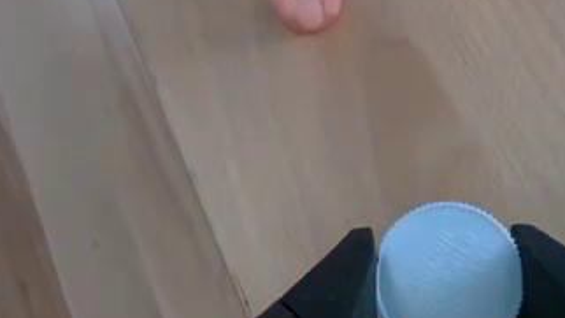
The range from the camera to point 334,108 is 17.3 centimetres.
The 3D distance between point 364,310 and point 506,34 comes to 12.1 centimetres.
In this image, the depth of point 364,310 is roughly 8.1 centimetres.
Point 123,39 appears at a camera distance of 36.7 centimetres.
The distance between the lens and point 506,34 is 16.8 centimetres.
Point 123,39 and point 321,95 are 22.6 centimetres apart.
